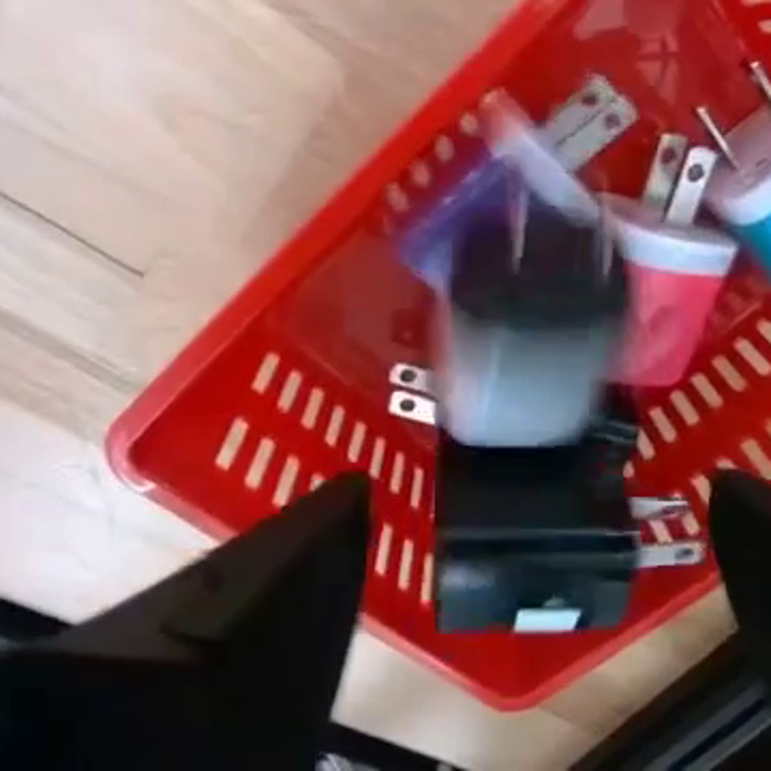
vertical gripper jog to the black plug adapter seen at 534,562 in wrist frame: Down by 1.5 centimetres
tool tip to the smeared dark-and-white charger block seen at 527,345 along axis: 1.1 centimetres
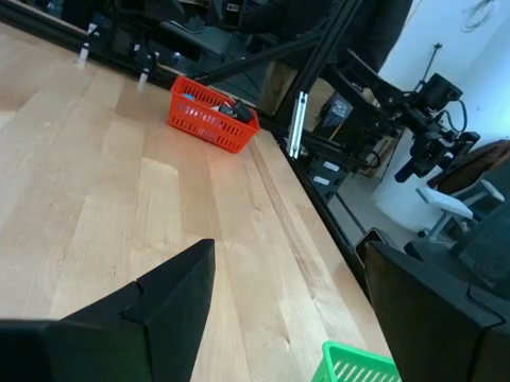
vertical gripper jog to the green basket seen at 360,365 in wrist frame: Down by 14.4 centimetres
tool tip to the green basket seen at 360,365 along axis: 9.2 centimetres
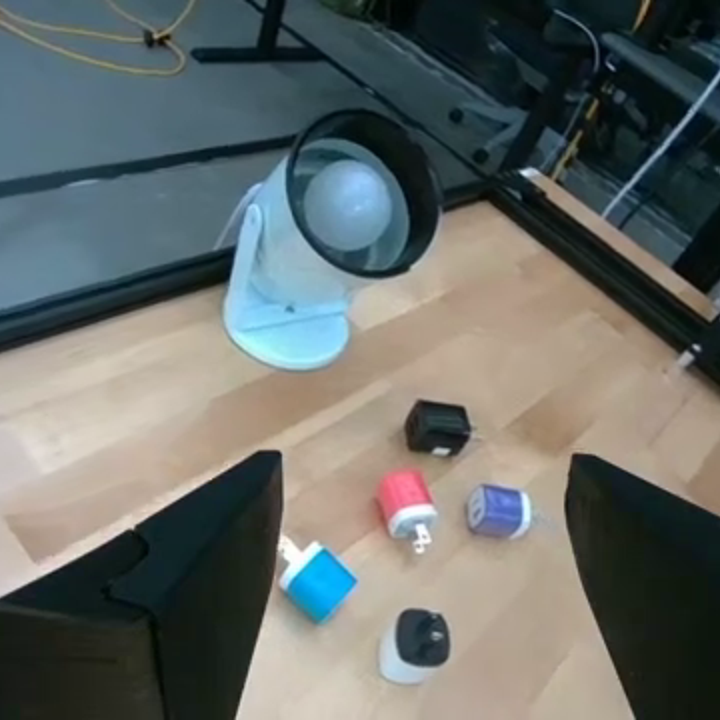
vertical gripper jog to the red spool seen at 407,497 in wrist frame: Down by 17.1 centimetres
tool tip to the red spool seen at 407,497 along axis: 27.5 centimetres
